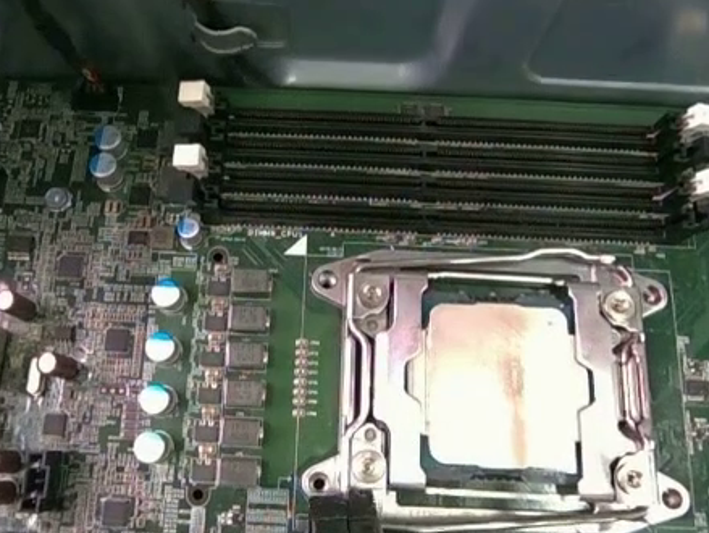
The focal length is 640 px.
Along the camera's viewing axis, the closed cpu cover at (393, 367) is 17.4 centimetres out.
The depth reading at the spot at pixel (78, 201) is 18.6 centimetres.
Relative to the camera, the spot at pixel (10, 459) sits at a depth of 15.9 centimetres.
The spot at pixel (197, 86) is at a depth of 17.9 centimetres.
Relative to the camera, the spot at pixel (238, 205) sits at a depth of 18.6 centimetres.
